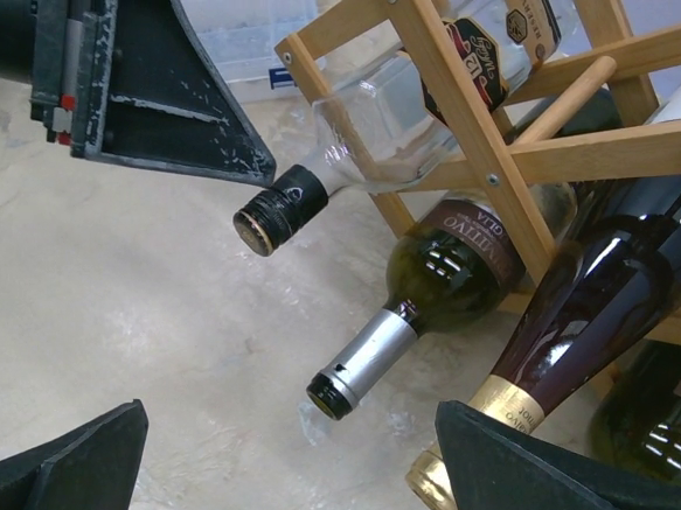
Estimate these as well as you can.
left or right for the black cap @ (270, 218)
[A] right
[B] left
B
left or right for the brown label @ (459, 216)
[A] right
[B] left
A
